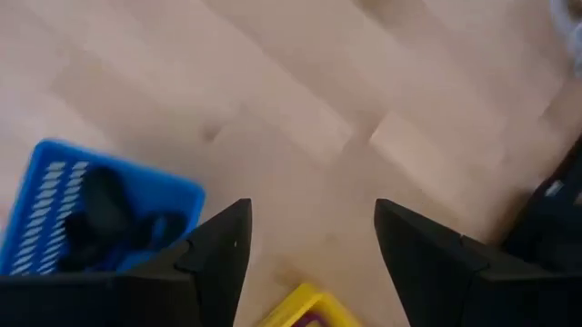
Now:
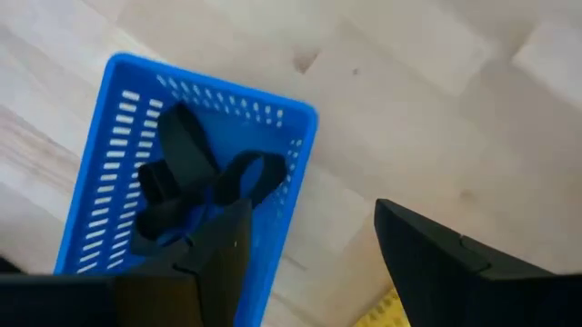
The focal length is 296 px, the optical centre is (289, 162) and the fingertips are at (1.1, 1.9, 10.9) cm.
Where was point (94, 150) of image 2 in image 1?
[20, 214]
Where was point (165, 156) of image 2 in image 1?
[87, 209]
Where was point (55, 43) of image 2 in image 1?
out of view
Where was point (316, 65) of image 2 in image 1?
[220, 136]
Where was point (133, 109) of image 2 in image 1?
[58, 175]
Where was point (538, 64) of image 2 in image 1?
[388, 144]
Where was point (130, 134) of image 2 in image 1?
[55, 194]
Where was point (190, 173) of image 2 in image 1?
[108, 225]
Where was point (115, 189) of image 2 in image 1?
[39, 239]
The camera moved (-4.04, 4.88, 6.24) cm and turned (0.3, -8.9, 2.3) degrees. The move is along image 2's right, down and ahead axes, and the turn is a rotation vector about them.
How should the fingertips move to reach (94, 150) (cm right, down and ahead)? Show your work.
Same point in image 1: (20, 214)
Lens distortion: small
With the camera's turn undone = (20, 214) rotated by (-0.3, 8.9, -2.3) degrees = (96, 218)
Disparity in y = 218 - 150 = 68 px
Pixels from centre = 218 - 162 = 56 px
Depth = (focal length * move down - pixels from centre * move ahead) / disparity = (296 * 4.88 - 56 * 6.24) / 68 = (1444.48 - 349.44) / 68 = 1095.04 / 68 = 16.1 cm
Right of the camera ~ -10.8 cm
Down from the camera ~ -0.7 cm
From the fingertips = (right, down, depth) - fingertips = (-10.8, -0.7, 16.1) - (1.1, 1.9, 10.9) = (-11.9, -2.6, 5.2) cm
Is that point where the fingertips would close? no
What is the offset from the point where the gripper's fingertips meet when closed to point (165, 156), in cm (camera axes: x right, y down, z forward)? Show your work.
Same point in image 1: (87, 209)
Lens distortion: small
With the camera's turn undone = (87, 209) rotated by (-0.3, 8.9, -2.3) degrees = (150, 213)
Disparity in y = 213 - 156 = 57 px
Pixels from centre = 213 - 162 = 51 px
Depth = (focal length * move down - pixels from centre * move ahead) / disparity = (296 * 4.88 - 51 * 6.24) / 57 = (1444.48 - 318.24) / 57 = 1126.24 / 57 = 19.8 cm
Right of the camera = (x - centre x) * depth / focal length = (165 - 289) * 19.8 / 296 = -8.3 cm
Down from the camera = (y - centre y) * depth / focal length = (156 - 162) * 19.8 / 296 = -0.4 cm
From the fingertips = (right, down, depth) - fingertips = (-8.3, -0.4, 19.8) - (1.1, 1.9, 10.9) = (-9.4, -2.3, 8.9) cm
Is that point where the fingertips would close? no
